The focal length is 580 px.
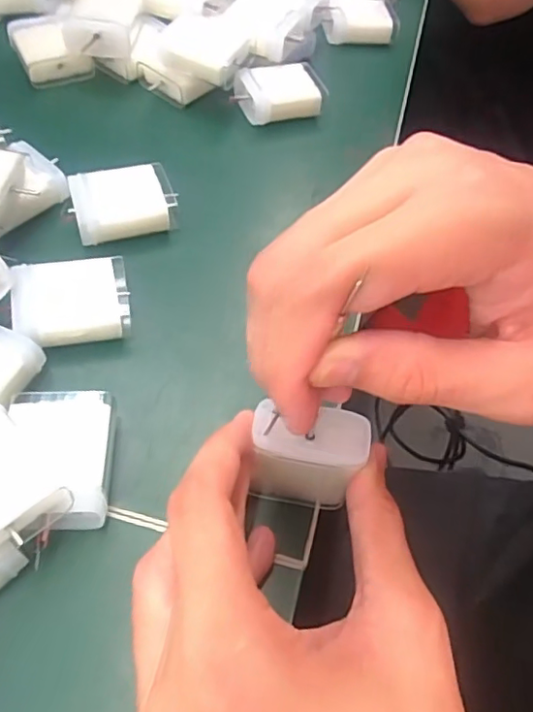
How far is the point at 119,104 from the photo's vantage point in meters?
0.380

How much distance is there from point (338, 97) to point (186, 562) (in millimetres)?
342

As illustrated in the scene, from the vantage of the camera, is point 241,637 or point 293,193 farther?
point 293,193

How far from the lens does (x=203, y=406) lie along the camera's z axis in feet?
0.843

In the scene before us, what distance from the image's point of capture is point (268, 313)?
0.153 meters

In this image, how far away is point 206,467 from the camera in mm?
171

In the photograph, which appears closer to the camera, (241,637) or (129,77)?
(241,637)

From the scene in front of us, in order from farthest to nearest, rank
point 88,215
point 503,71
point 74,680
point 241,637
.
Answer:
1. point 503,71
2. point 88,215
3. point 74,680
4. point 241,637

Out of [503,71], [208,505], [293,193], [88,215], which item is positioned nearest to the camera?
[208,505]

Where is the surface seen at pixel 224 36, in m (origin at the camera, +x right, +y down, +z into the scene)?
(-0.027, -0.205, 0.369)

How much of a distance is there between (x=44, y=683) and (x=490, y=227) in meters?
0.198

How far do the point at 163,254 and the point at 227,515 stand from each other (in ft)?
0.591

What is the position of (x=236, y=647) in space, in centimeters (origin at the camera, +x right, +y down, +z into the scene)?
(-0.7, 6.9, 13.7)

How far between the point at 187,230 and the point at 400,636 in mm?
227

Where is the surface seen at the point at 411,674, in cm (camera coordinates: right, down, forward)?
(3.9, 8.6, 15.7)

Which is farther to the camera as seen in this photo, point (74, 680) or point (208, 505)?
point (74, 680)

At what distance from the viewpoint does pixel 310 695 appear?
5.42 inches

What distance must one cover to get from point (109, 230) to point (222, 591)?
0.679 feet

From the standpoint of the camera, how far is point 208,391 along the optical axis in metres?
0.261

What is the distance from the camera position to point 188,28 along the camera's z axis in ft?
1.198

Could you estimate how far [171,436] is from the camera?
0.248 meters

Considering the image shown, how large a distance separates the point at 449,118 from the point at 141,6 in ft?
1.513

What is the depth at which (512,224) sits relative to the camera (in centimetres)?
14.1
